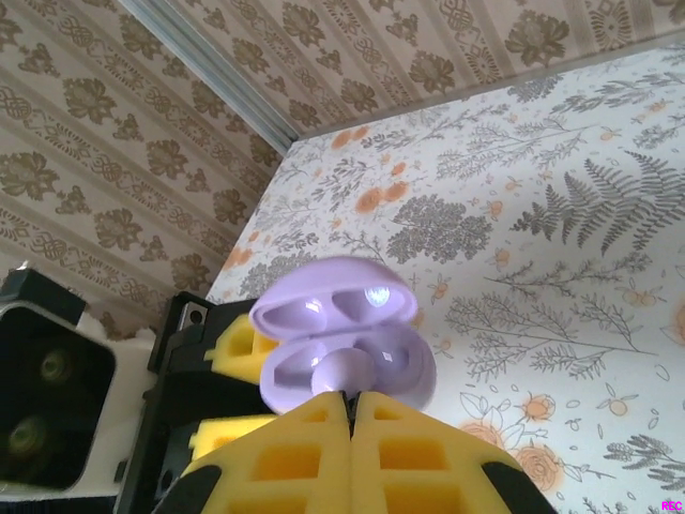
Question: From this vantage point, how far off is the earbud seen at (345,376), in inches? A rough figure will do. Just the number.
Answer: 4

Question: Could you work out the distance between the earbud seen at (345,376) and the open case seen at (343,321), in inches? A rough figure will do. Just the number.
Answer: 1

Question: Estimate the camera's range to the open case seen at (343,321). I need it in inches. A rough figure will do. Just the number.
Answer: 5

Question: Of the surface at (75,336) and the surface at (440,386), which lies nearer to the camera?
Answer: surface at (75,336)

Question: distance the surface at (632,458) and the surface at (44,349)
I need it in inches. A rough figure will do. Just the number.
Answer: 12

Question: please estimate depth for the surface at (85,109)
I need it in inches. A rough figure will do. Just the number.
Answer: 24

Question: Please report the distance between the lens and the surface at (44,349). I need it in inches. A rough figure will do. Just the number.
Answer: 4

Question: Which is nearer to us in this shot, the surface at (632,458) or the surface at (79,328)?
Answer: surface at (79,328)

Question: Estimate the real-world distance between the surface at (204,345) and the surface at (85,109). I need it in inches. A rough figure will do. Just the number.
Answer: 25

